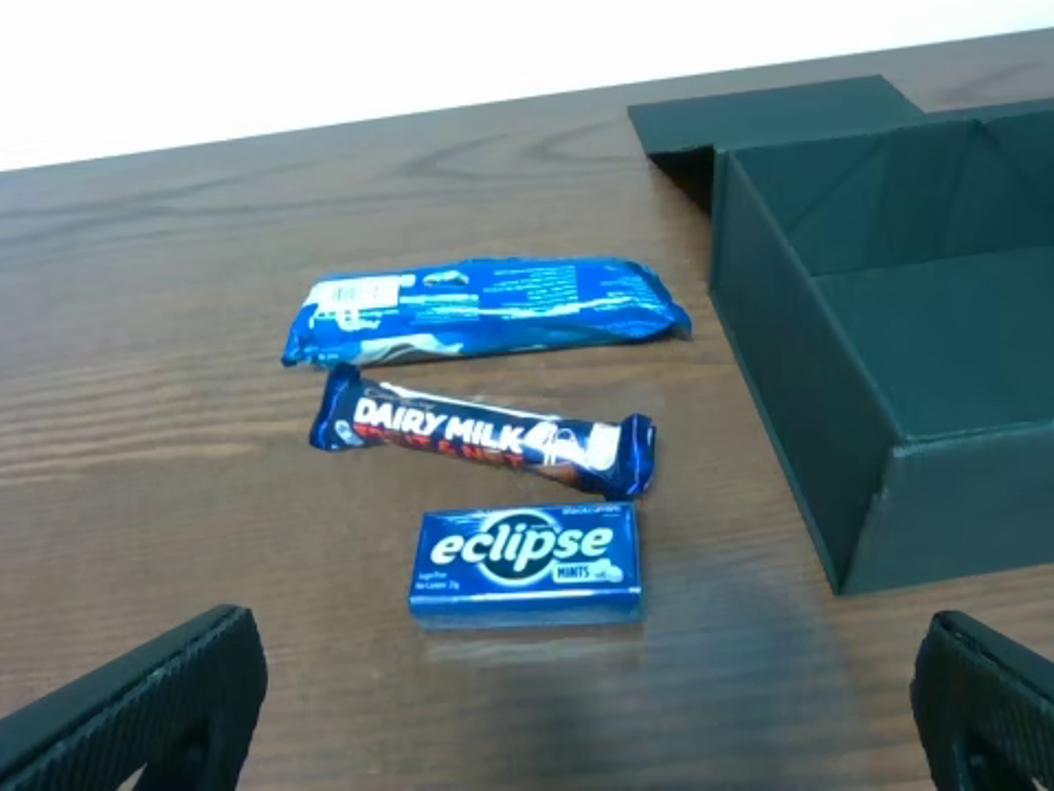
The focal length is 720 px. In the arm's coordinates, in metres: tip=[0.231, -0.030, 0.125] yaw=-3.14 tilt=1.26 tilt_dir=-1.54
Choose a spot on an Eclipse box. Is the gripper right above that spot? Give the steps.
Eclipse box: pixel (530, 565)
Where the gripper would land: below the picture
Gap right in the picture ≈ -0.025 m
Gap up in the picture ≈ 0.087 m
Picture right, in the arm's axes = (cos(yaw), sin(yaw)) = (cos(-3.14), sin(-3.14)) = (-1.000, -0.002)
Picture up, in the arm's axes = (-sin(yaw), cos(yaw)) = (0.002, -1.000)
Move = gap right × picture right + gap up × picture up = -0.025 × (-1.000, -0.002) + 0.087 × (0.002, -1.000) = (0.025, -0.087) m
Goal = tip + move = (0.231, -0.030) + (0.025, -0.087) = (0.256, -0.117) m
Length of the move = √(0.025² + (-0.087)²) = 0.091 m
Lined up (within 0.02 m)? 0.091 ≥ 0.02, so no
